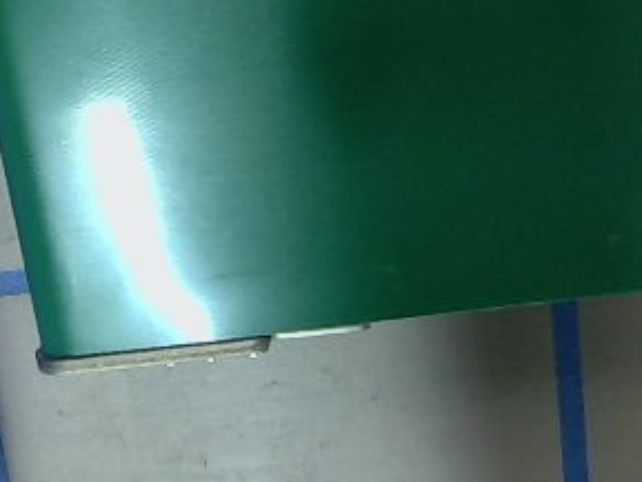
Q1. What's the depth to the spot at <369, 167>? No need to be exact.
A1. 13 in

Q2. How far does the spot at <560, 101> sit from the spot at <76, 227>? No need to be exact.
A2. 6 in

Q3. Length of the straight line joining the spot at <432, 305> and the spot at <460, 167>? No need to be exact.
A3. 2 in

Q4. Give me the depth of the spot at <454, 256>. No need to be exact.
A4. 13 in

